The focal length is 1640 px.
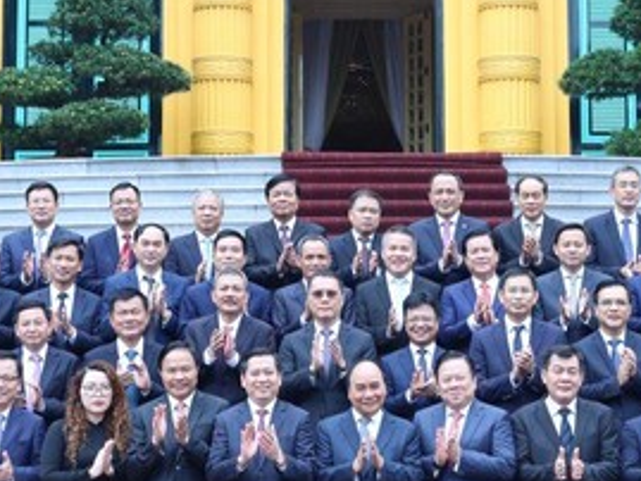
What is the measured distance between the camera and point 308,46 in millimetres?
22943

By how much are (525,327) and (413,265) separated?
109 cm

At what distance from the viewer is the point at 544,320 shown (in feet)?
29.3

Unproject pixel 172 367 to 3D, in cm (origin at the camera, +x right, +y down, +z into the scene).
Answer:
(-68, 59, 759)

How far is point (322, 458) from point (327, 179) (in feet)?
22.3

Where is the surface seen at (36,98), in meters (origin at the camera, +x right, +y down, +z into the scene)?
(-2.97, -1.48, 17.35)

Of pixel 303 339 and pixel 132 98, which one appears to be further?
pixel 132 98

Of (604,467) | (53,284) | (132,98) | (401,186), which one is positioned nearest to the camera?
(604,467)

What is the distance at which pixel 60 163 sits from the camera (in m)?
14.6

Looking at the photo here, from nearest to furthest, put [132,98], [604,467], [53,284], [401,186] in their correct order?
[604,467]
[53,284]
[401,186]
[132,98]

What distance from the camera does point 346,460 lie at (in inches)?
295

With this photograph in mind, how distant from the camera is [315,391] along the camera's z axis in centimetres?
834

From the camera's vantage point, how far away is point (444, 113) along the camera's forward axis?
19616 mm

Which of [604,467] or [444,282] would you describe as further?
[444,282]

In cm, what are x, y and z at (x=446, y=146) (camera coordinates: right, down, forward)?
(151, -112, 1954)

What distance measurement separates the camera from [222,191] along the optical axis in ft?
45.4

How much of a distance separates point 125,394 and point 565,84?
35.4 feet

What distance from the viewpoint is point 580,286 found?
9.07 m

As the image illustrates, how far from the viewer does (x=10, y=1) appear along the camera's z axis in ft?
65.5

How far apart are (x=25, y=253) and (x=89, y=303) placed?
102 centimetres

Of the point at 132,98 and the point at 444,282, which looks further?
the point at 132,98

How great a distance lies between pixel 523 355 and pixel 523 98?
1122cm

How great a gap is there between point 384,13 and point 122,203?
44.5 feet
